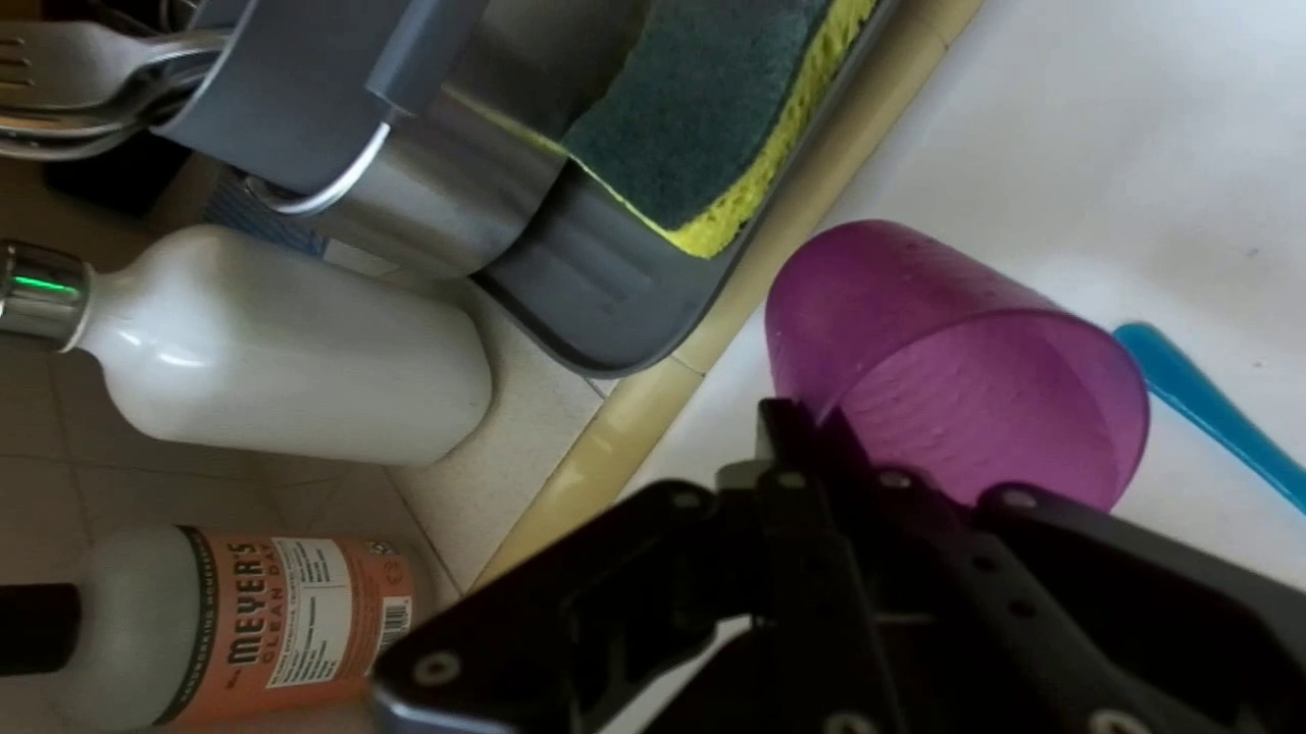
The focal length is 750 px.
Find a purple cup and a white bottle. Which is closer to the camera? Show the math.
Purple cup: at (888, 297), depth ≈ 16.3 cm
White bottle: at (297, 348), depth ≈ 25.9 cm
Depths: 16.3 < 25.9
Answer: purple cup
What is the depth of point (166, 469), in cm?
38.8
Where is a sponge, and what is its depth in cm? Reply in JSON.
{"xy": [704, 113], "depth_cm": 21.6}
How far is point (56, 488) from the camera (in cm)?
33.5
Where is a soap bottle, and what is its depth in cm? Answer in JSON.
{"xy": [297, 612], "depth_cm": 27.2}
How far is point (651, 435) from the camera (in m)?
0.306
